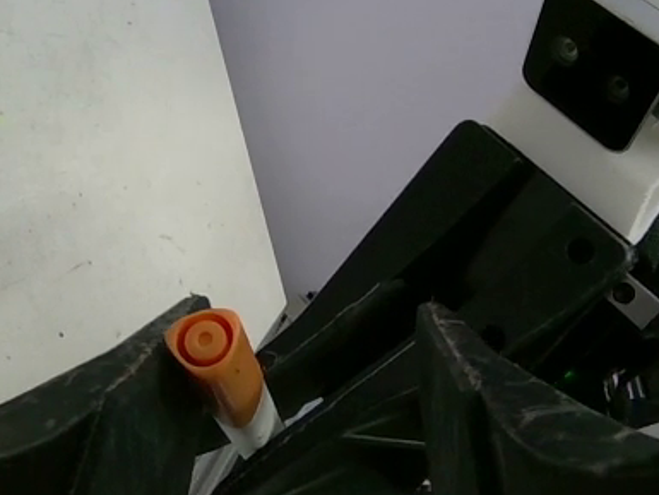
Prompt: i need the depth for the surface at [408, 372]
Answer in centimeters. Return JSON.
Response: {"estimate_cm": 16.6}

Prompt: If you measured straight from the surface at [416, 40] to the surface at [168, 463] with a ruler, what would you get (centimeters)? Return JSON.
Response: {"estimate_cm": 66.2}

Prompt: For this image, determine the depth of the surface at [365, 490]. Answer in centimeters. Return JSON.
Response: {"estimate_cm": 18.8}

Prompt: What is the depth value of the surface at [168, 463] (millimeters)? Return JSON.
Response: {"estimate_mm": 111}

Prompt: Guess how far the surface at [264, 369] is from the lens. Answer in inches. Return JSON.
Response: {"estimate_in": 6.4}

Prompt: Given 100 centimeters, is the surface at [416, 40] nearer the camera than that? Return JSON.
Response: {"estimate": true}

